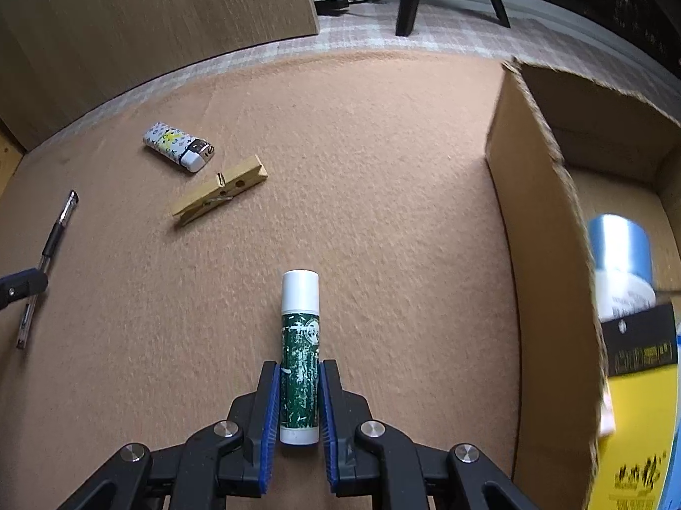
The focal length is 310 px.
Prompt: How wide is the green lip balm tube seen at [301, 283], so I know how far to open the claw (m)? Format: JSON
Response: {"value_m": 0.013}

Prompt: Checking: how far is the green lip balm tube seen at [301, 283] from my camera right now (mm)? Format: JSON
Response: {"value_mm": 118}

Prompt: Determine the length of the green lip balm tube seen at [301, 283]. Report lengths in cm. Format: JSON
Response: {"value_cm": 6.8}

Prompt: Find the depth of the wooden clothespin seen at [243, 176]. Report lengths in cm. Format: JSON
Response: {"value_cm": 16.1}

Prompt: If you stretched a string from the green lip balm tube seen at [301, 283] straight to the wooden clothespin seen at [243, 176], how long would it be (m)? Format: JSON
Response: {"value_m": 0.082}

